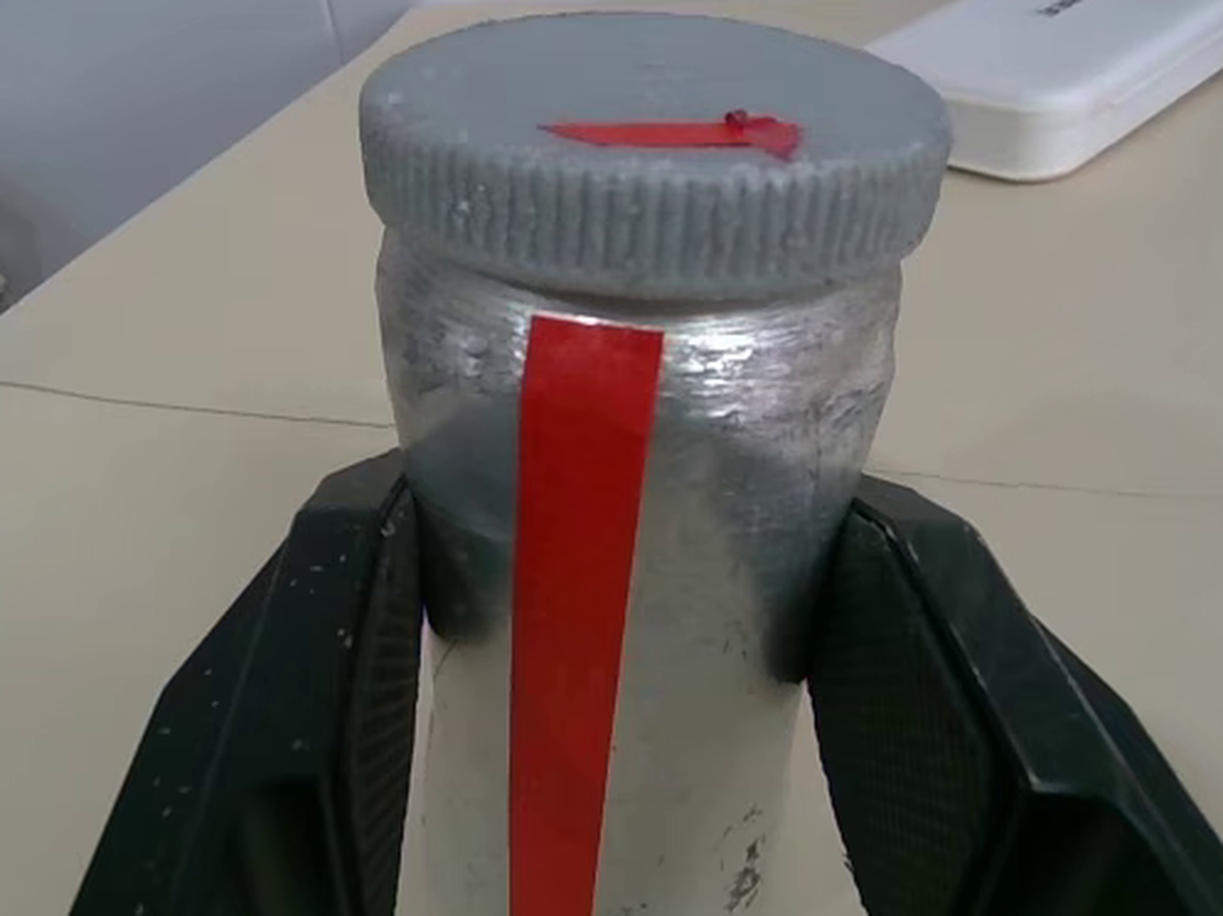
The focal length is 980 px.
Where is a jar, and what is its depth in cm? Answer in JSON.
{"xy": [724, 281], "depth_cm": 6.3}
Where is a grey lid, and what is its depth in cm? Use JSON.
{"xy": [515, 203], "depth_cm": 6.3}
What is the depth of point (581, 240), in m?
0.063
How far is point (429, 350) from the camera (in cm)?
7.2
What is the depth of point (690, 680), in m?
0.080
